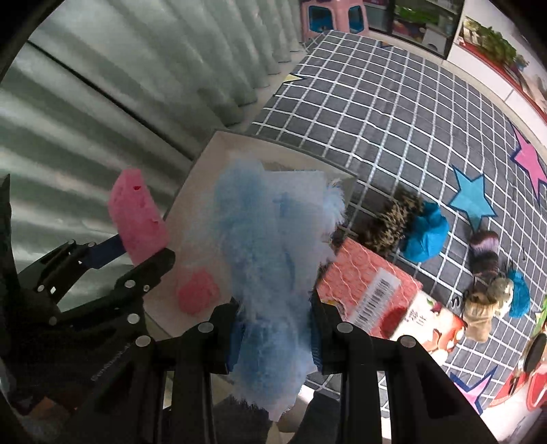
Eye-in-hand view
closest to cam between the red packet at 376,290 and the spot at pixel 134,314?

spot at pixel 134,314

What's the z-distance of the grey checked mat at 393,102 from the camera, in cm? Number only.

30.1

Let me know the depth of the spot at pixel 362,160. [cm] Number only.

30.3

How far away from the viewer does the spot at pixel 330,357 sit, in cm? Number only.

6.5

